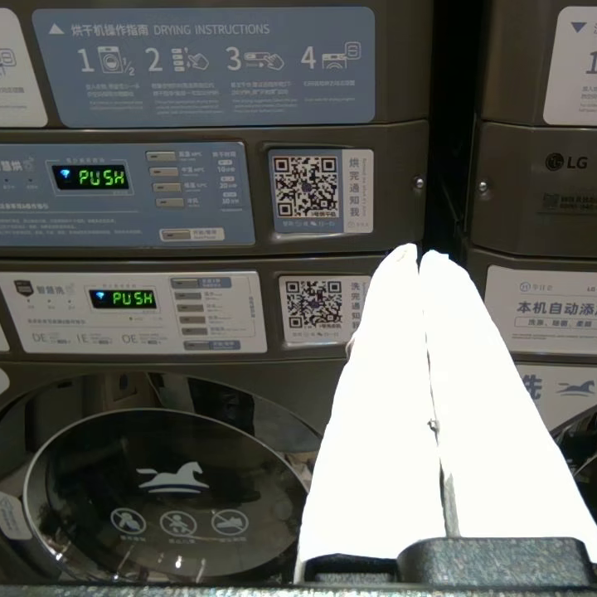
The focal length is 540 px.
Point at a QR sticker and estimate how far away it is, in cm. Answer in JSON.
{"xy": [303, 172], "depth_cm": 52.8}
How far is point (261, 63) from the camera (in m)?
0.473
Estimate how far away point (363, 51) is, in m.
0.475
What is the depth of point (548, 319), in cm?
60.0
